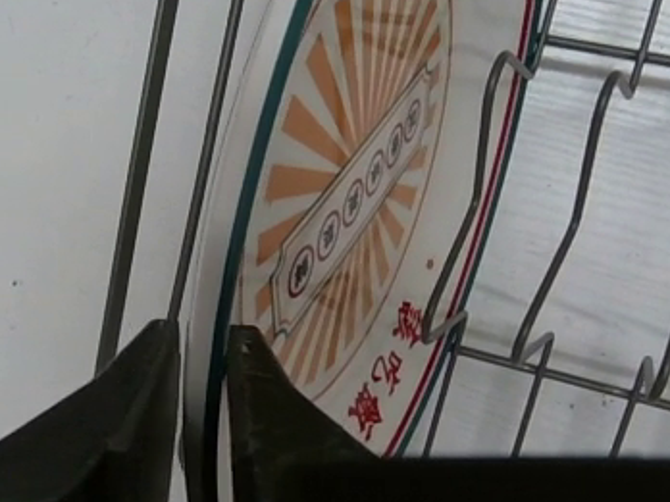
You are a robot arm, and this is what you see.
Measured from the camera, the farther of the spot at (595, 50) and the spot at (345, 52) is the spot at (595, 50).
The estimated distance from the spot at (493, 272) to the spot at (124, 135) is 6in.
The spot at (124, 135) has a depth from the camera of 12in.
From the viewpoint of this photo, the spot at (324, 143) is 6in away.
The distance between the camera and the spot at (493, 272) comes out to 11in.
